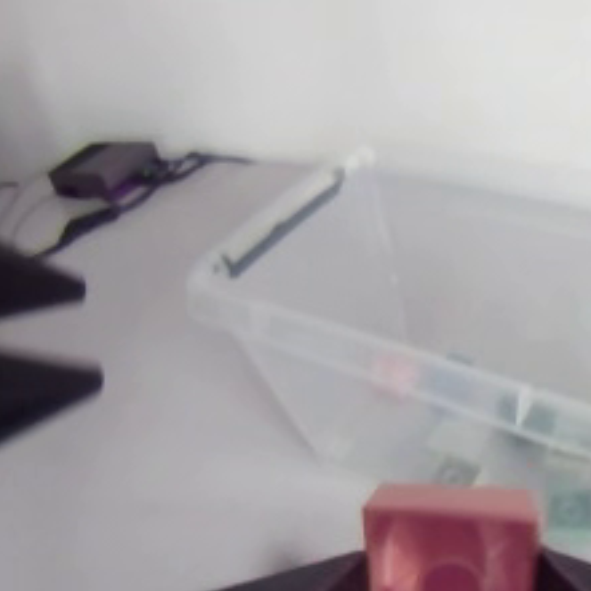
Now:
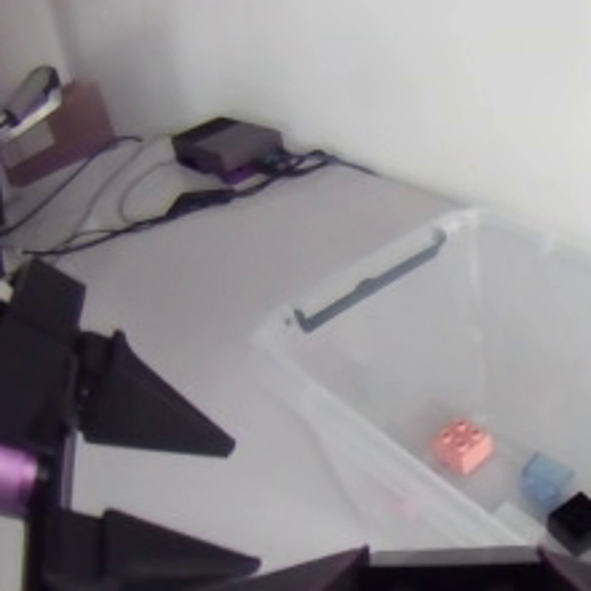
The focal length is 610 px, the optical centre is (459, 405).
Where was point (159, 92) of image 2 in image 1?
[26, 134]
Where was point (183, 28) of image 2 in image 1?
[41, 64]
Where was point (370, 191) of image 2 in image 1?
[252, 177]
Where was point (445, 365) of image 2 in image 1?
[363, 296]
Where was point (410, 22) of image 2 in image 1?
[267, 8]
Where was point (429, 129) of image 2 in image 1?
[299, 106]
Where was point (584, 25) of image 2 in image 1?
out of view
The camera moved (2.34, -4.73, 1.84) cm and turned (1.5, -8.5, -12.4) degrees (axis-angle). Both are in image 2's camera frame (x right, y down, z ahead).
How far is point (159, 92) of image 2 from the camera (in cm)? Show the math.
In image 1: (26, 134)
Lens distortion: too large to triangulate
Estimated depth: about 130.4 cm
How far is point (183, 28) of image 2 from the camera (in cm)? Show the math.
In image 1: (41, 64)
Lens distortion: too large to triangulate
Estimated depth: about 103.0 cm
